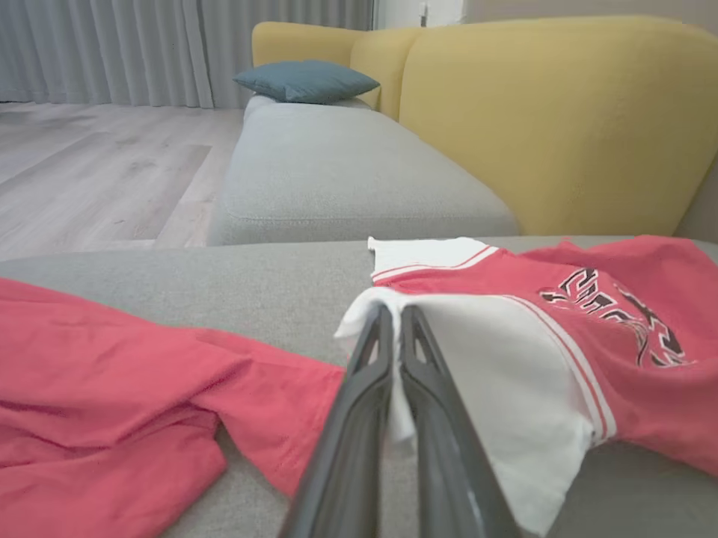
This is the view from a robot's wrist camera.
Prompt: What is the distance between the spot at (568, 218) and the spot at (301, 86), measured point to point? Give it in inches. Format: JSON
Response: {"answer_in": 49.0}

Prompt: Which object lies further away from the lens, the spot at (353, 155) or the spot at (34, 107)? Format: JSON
Response: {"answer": "spot at (34, 107)"}

Prompt: Looking at this photo, is the spot at (503, 187) or the spot at (568, 218) farther from where the picture was taken? Format: JSON
Response: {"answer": "spot at (503, 187)"}

Prompt: Which has the larger depth value, the spot at (633, 383) or the spot at (301, 86)? Format: JSON
Response: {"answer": "spot at (301, 86)"}

Prompt: Estimate the camera's range to the spot at (58, 99). Give it in inches. Format: JSON
Response: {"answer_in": 123.6}

